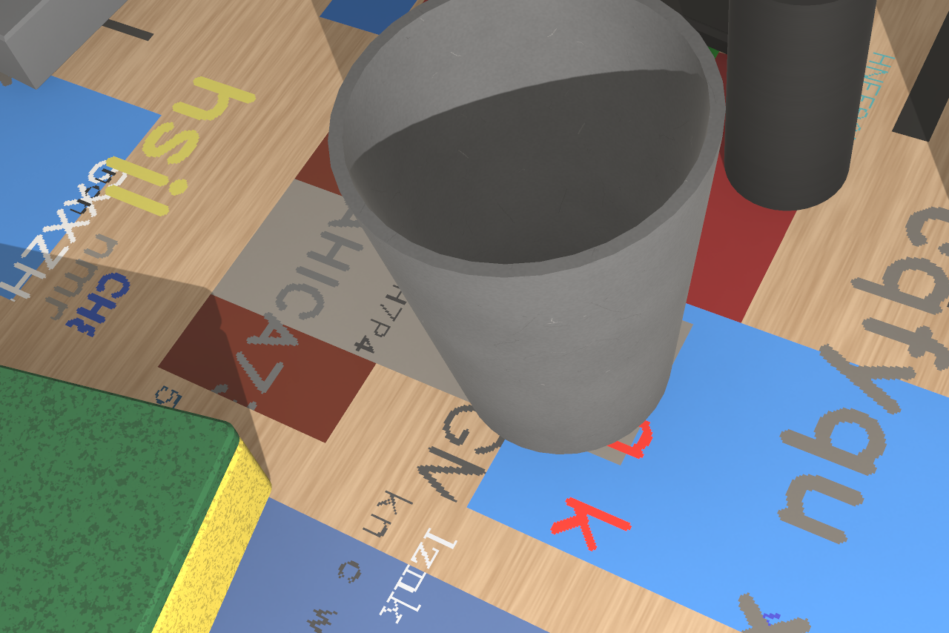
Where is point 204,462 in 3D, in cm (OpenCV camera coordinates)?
(-6.4, 3.4, 29.5)

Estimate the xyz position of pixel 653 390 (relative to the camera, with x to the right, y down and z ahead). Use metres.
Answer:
(0.044, 0.018, 0.309)

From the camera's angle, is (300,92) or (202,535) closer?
(202,535)

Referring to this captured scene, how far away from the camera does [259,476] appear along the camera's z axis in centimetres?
31.7

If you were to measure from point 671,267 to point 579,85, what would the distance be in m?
0.060

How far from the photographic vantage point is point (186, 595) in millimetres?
292

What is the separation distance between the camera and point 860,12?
0.958 ft

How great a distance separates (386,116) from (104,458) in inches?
4.20

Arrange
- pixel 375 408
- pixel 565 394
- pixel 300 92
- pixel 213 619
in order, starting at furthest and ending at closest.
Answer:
pixel 300 92 → pixel 375 408 → pixel 213 619 → pixel 565 394

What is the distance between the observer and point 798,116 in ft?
1.040

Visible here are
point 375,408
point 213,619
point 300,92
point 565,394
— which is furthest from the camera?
point 300,92

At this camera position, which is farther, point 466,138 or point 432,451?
point 432,451

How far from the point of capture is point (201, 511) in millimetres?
291

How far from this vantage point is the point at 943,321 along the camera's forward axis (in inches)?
12.79

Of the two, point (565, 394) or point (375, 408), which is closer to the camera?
point (565, 394)

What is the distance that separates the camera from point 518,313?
0.804 ft

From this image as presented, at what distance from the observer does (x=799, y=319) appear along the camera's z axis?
13.05 inches

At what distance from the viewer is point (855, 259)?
0.339 meters

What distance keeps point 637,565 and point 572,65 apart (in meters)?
0.120

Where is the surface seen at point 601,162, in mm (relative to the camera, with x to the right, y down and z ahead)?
(31, -38, 308)

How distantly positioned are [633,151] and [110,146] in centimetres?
18.7

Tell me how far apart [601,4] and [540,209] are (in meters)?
0.069

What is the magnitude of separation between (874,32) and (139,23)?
0.796ft
